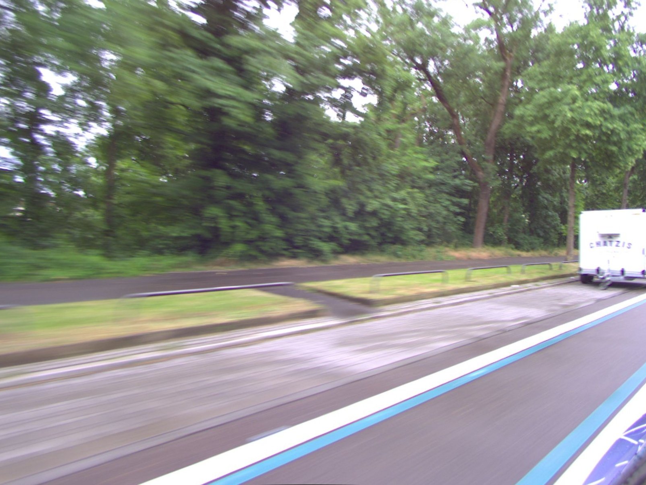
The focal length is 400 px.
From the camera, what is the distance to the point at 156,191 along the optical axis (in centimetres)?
1389

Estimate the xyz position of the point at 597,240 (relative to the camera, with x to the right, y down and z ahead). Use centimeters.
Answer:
(932, -6, 1392)

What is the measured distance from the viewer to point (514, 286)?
12324 millimetres

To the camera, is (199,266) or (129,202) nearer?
(199,266)

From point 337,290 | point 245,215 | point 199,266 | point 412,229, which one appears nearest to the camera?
point 337,290

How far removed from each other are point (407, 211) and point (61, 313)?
15.7 m

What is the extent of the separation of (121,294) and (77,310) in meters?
2.09

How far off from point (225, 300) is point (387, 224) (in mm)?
12408

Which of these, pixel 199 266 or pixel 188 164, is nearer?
pixel 199 266

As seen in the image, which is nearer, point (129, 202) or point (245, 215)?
point (245, 215)

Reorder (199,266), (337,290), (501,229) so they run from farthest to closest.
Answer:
(501,229), (199,266), (337,290)

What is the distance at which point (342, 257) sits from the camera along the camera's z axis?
53.9ft

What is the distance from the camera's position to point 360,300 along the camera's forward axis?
8.71m

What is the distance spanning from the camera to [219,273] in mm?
11527

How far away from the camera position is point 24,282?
8657 mm

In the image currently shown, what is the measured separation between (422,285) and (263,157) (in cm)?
846

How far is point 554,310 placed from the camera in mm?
8909

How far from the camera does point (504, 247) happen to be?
1048 inches

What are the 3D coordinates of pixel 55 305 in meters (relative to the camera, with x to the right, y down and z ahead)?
(-4.36, 0.99, 6.42)

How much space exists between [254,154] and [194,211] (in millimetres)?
2992

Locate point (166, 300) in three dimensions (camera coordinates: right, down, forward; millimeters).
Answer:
(-2887, 1022, 7329)

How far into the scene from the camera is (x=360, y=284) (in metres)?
9.93

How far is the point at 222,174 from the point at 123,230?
55.0 ft
